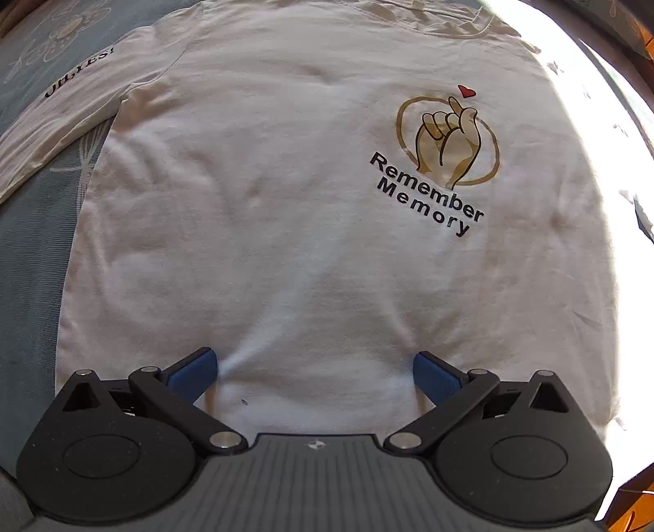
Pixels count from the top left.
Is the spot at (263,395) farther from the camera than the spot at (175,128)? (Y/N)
N
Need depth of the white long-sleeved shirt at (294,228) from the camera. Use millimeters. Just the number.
161
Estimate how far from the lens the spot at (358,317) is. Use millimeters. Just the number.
153
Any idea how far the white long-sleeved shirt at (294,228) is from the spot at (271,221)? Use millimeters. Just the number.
14
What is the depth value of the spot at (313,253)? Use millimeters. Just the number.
158
